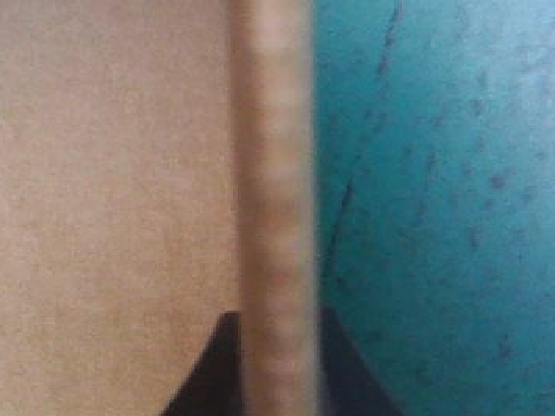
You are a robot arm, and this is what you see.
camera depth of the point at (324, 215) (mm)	201
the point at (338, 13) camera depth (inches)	8.1
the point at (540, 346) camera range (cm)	18.0
